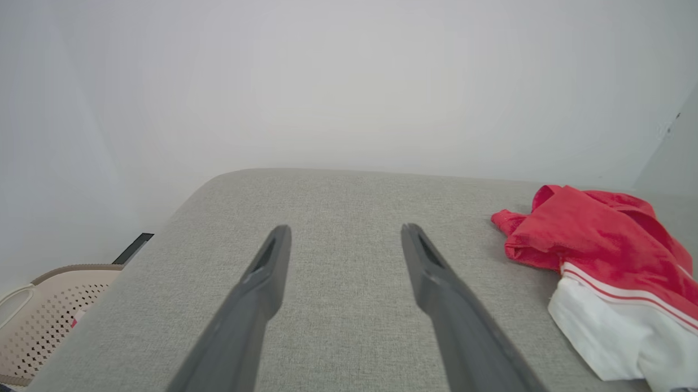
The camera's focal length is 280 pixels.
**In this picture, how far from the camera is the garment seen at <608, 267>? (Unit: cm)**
25.1

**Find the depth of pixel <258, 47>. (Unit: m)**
0.542

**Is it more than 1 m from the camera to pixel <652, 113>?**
No.

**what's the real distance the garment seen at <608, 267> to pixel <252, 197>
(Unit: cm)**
43.3

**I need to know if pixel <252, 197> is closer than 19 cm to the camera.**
No.

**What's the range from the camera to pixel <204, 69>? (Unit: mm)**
567

